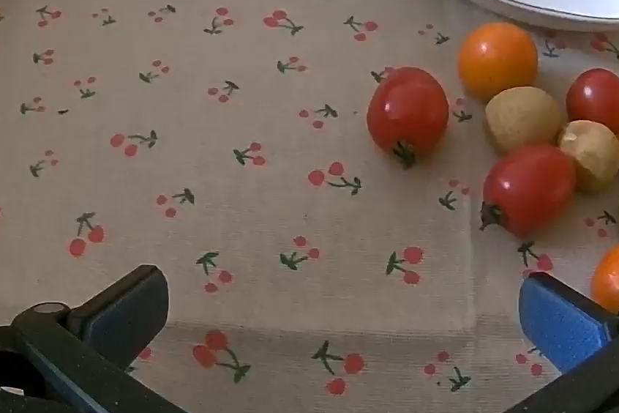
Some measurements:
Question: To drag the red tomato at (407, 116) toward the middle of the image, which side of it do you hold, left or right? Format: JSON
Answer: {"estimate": "left"}

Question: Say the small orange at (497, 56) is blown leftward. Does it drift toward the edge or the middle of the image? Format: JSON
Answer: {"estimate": "the middle"}

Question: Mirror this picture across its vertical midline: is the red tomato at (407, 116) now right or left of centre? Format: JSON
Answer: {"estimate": "left"}

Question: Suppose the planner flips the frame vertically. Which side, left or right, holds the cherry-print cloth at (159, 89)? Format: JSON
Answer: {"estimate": "left"}

